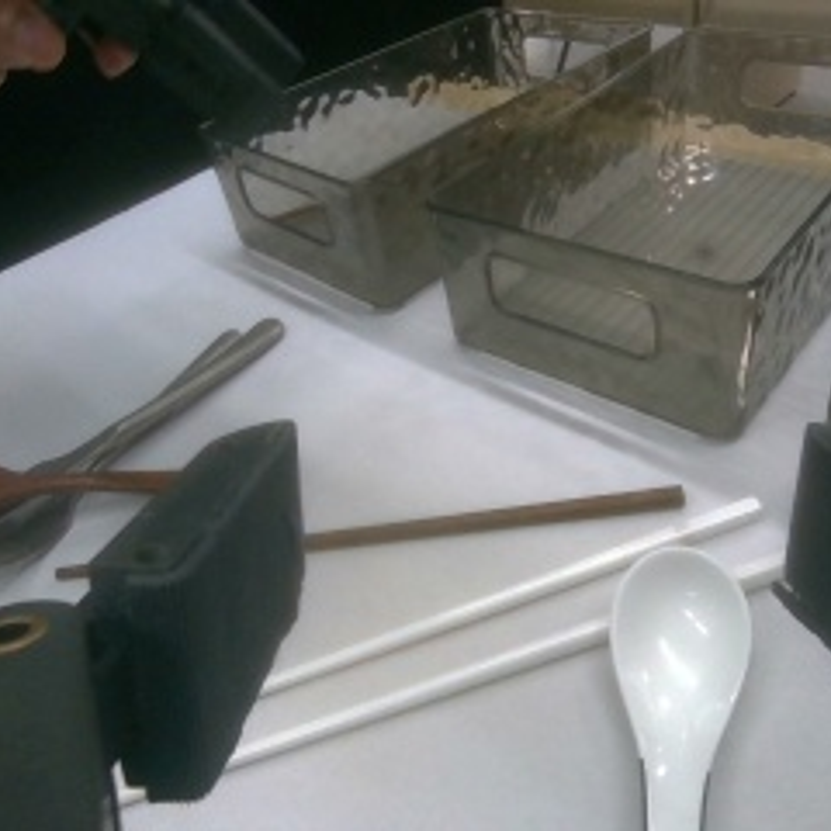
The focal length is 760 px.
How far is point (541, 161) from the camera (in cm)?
39.6
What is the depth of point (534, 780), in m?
0.220
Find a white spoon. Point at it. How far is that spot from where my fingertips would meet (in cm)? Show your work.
Where the fingertips would meet: at (536, 460), depth ≈ 11.2 cm
White spoon: at (680, 614), depth ≈ 23.9 cm
Forward = object depth - fingertip depth = 23.9 - 11.2 = 12.7 cm
Right of the fingertips ≈ 5.6 cm
Down from the fingertips ≈ 5.6 cm
Distance = √(forward² + right² + down²) = √(12.7² + 5.6² + 5.6²) = 15.0 cm
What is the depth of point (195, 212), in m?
0.540
